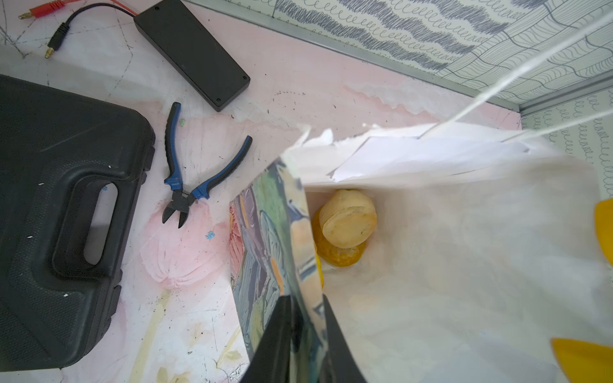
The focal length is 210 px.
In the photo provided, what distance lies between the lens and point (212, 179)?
0.284 m

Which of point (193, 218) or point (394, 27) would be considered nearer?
point (193, 218)

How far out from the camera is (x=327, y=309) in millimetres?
83

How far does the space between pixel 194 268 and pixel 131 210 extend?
100 millimetres

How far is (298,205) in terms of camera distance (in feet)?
0.259

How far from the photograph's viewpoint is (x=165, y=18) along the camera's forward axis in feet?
0.936

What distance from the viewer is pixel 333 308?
252mm

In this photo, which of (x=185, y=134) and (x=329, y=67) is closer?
(x=185, y=134)

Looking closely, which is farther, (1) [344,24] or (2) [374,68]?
(2) [374,68]

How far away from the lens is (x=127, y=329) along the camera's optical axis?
24.8 cm

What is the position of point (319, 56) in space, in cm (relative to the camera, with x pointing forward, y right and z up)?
(39.4, 3.1, 22.4)

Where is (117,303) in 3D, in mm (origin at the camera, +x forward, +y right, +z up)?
(248, -213, -126)

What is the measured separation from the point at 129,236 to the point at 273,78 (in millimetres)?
293

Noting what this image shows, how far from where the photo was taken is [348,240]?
28.2 centimetres

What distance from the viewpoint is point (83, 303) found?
0.628 ft

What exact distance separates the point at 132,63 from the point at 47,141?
5.70 inches

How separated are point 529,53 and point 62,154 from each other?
0.786 metres

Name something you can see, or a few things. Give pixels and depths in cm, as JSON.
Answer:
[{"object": "round bun", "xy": [348, 222], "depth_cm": 27.0}, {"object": "flat black box", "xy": [192, 49], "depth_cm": 29.4}]
